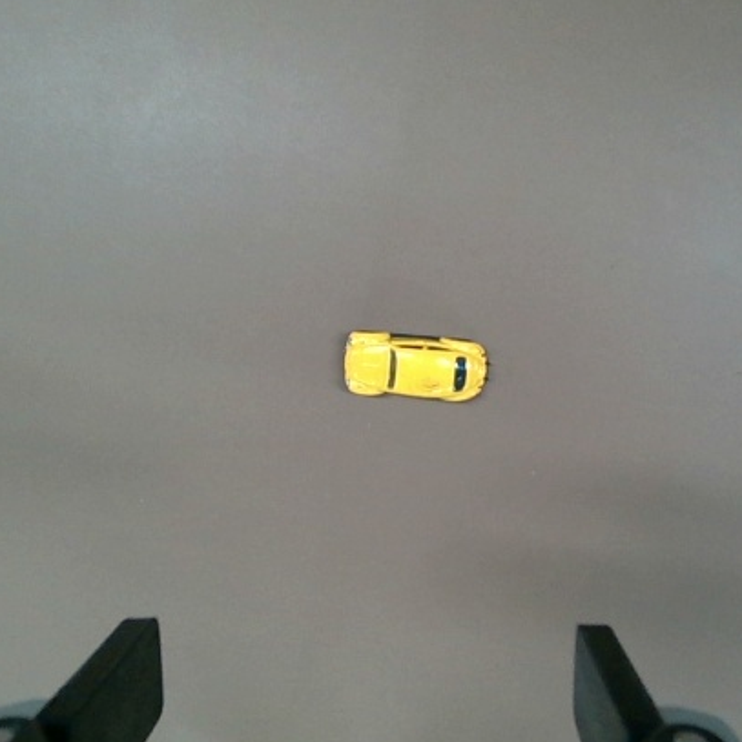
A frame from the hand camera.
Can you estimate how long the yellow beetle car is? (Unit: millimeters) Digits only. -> 105
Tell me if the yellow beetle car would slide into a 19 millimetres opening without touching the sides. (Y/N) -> N
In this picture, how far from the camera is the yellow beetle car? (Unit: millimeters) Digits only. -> 513
